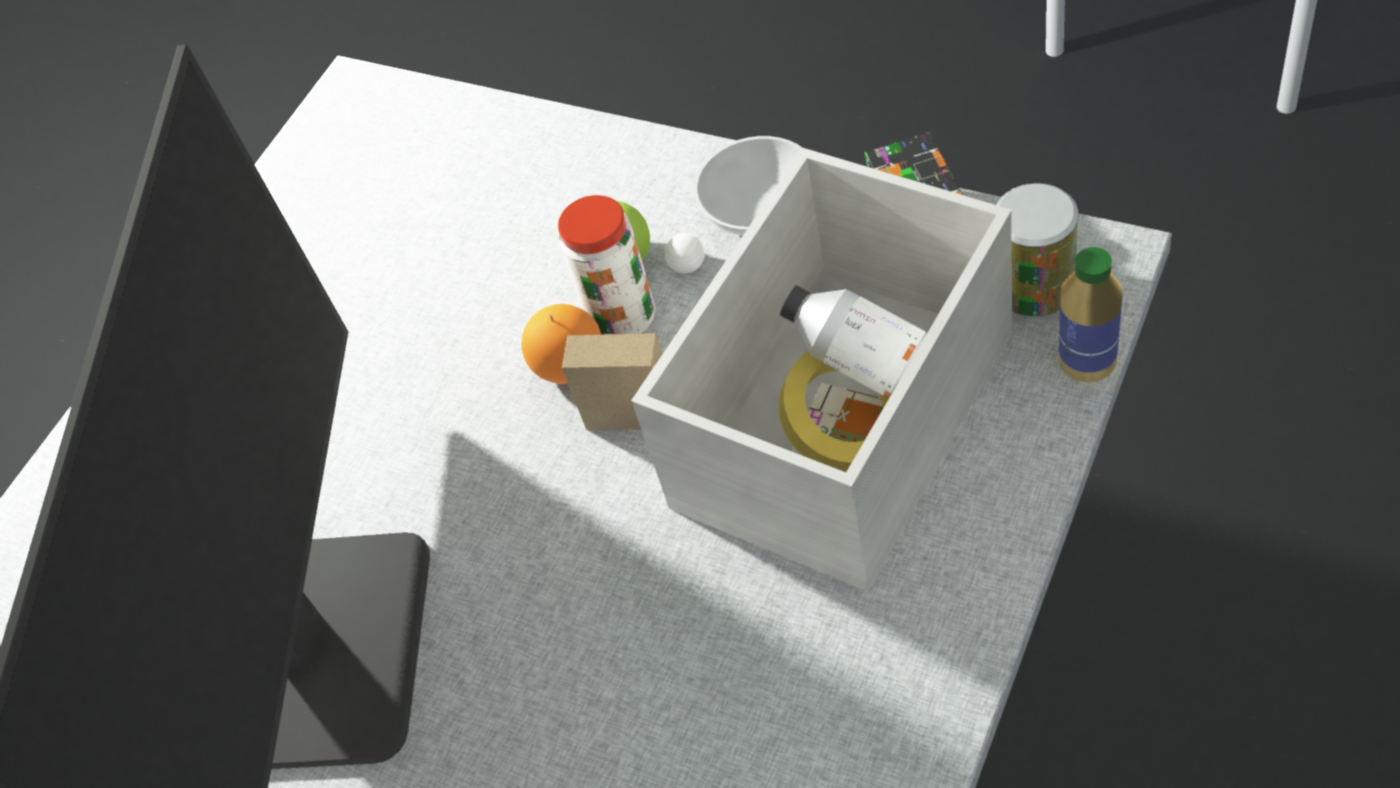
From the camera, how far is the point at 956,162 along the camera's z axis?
250.5cm

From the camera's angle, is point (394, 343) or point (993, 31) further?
point (993, 31)

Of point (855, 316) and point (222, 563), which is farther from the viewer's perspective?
point (855, 316)

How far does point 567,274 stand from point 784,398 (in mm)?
347

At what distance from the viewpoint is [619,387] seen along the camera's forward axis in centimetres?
142.2

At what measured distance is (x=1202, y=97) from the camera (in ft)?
8.20

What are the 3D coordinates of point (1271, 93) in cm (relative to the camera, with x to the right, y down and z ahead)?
(89.7, -47.2, 248.1)

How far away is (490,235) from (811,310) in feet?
1.50

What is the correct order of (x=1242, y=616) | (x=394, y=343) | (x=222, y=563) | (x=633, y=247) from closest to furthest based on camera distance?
1. (x=222, y=563)
2. (x=633, y=247)
3. (x=394, y=343)
4. (x=1242, y=616)

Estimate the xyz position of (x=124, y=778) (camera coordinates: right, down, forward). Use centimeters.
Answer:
(-37.4, 25.0, 102.6)

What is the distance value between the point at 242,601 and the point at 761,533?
1.414 feet

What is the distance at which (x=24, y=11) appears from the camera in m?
3.14

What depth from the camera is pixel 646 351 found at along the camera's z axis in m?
1.40

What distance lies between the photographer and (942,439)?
1.38 meters

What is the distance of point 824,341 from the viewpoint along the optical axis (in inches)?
52.11

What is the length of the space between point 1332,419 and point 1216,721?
47.7cm

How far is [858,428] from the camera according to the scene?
4.565 ft
